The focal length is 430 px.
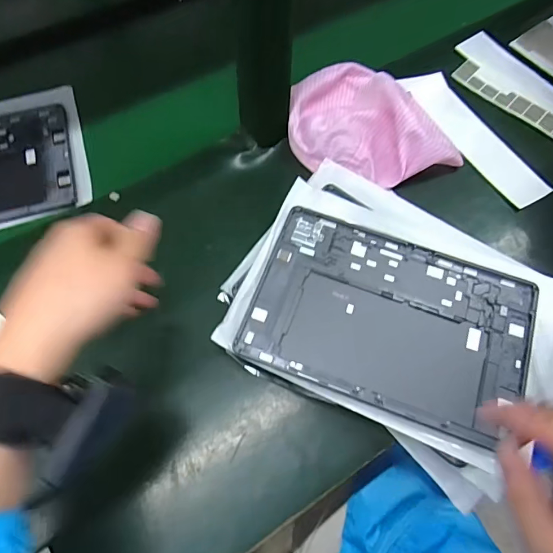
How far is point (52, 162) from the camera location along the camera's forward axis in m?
0.528

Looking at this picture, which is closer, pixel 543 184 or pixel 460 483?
pixel 460 483

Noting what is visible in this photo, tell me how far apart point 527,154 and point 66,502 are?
646 millimetres

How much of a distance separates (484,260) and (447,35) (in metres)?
0.424

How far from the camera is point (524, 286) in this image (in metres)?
0.421

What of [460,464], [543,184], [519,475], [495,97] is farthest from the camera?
[495,97]

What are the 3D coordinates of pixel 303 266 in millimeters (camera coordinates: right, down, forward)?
(27, -10, 429)

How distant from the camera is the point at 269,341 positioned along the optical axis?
0.397 meters

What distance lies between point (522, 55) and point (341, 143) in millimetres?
363

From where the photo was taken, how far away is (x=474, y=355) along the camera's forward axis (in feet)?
1.301

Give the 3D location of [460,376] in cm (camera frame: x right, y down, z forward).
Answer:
(16.7, 9.1, 38.9)

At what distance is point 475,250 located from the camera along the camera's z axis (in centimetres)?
45.1

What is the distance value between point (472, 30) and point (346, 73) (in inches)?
10.02

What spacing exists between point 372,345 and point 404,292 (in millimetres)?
65

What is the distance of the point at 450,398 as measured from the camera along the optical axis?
376 millimetres

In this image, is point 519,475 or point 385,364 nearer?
point 519,475

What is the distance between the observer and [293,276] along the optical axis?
42.5 cm

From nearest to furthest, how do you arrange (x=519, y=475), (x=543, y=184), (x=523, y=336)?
(x=519, y=475) < (x=523, y=336) < (x=543, y=184)

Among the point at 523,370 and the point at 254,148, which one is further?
the point at 254,148

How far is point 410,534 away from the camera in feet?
1.552

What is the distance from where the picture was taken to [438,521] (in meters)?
0.498

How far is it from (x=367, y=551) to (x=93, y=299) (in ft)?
1.320

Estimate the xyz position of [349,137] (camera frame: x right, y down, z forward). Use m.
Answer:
(0.085, -0.162, 0.498)
